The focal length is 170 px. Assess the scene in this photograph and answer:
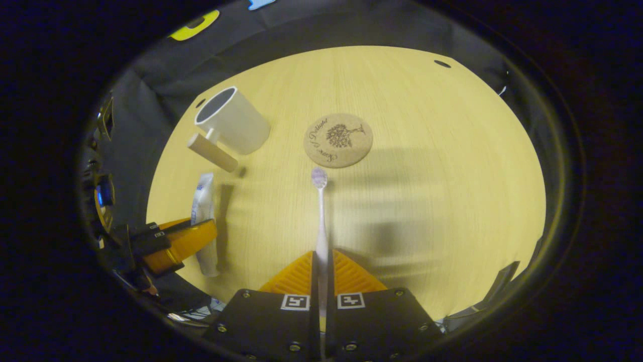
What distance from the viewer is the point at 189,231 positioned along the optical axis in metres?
0.13

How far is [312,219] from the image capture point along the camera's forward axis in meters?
0.19

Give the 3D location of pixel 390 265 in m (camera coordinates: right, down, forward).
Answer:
(0.076, 0.098, 0.145)

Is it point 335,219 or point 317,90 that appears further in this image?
point 317,90

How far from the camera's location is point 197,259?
15.8cm

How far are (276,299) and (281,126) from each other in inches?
10.50

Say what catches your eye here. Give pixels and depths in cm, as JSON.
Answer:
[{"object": "cup", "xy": [232, 120], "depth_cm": 17.9}, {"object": "white toothbrush", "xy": [321, 216], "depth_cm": 15.7}, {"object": "coaster", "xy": [338, 141], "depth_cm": 20.7}, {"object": "toothpaste", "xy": [202, 201], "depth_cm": 17.0}]

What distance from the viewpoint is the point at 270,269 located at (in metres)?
0.18

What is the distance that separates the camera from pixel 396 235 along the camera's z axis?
155mm

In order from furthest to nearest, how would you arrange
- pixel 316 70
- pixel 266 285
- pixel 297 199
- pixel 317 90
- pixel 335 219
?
pixel 316 70 > pixel 317 90 > pixel 297 199 > pixel 335 219 > pixel 266 285

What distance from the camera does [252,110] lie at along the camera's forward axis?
0.670ft

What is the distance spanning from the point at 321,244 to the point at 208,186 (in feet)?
0.55

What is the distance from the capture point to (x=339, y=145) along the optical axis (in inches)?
8.08

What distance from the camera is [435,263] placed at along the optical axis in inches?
5.09

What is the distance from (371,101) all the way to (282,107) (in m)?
0.17

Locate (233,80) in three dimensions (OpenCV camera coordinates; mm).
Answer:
(-344, -468, 432)

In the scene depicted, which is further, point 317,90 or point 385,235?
point 317,90

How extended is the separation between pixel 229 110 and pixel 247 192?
13.7 cm
